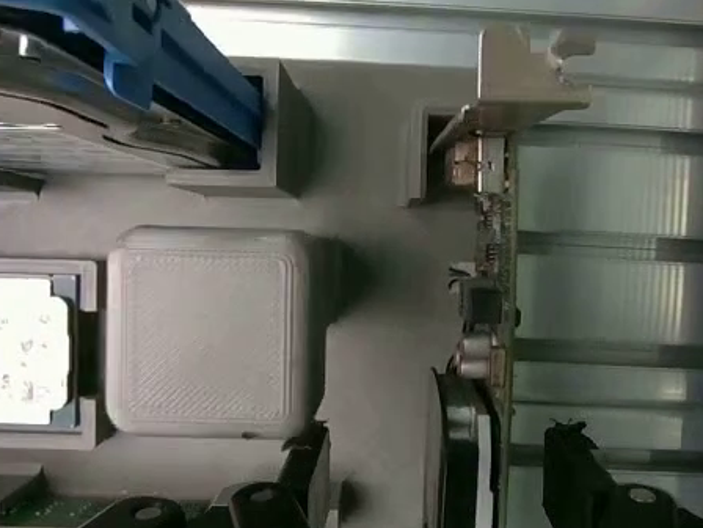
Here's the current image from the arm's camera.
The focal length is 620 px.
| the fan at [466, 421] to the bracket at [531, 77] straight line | 0.087 m. |
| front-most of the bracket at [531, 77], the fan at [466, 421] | The bracket. |
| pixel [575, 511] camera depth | 0.115 m. |
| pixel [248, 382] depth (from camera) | 0.084 m. |
